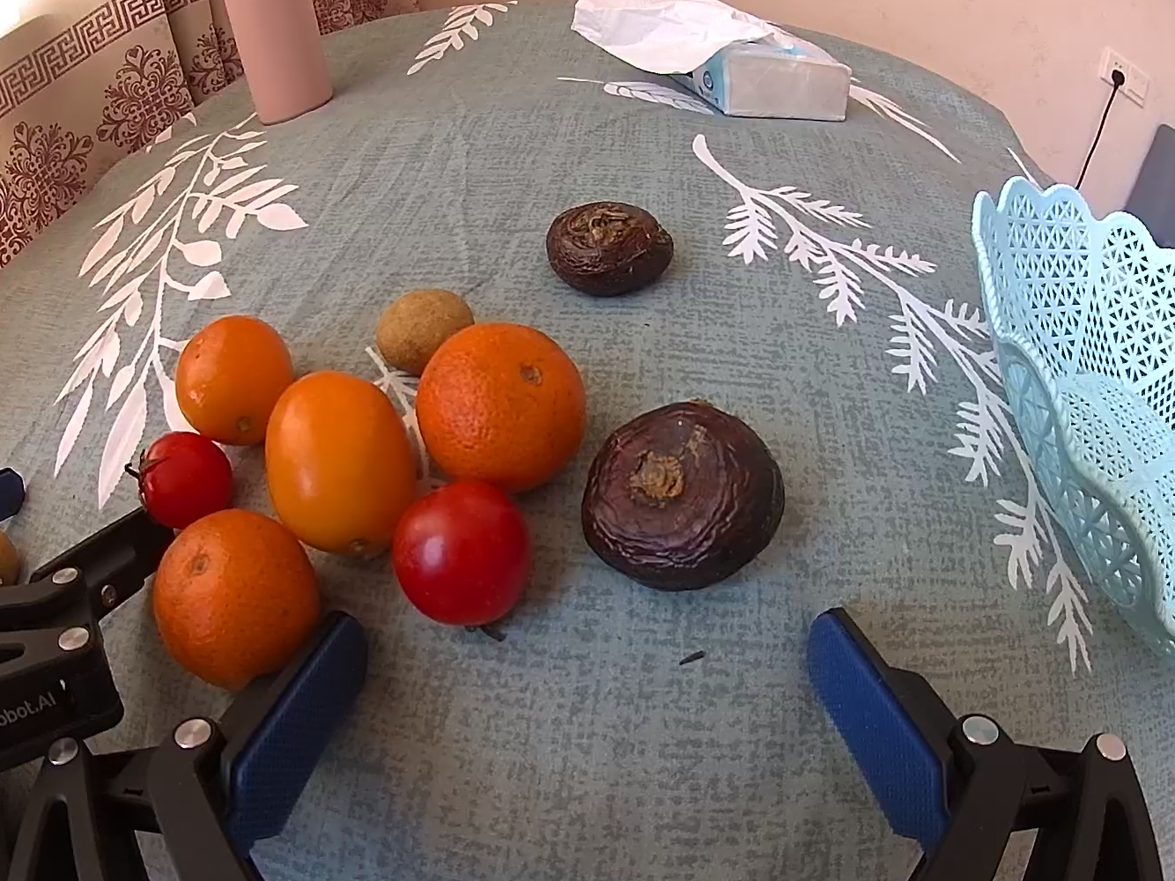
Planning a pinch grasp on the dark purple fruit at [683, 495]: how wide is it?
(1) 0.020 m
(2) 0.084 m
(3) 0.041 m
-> (3) 0.041 m
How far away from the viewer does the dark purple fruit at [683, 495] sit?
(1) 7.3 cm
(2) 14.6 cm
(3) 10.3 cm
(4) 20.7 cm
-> (3) 10.3 cm
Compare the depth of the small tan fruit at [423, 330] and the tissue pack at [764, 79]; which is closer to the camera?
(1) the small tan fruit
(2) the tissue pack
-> (1) the small tan fruit
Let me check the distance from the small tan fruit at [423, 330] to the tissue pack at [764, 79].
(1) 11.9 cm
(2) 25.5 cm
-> (2) 25.5 cm
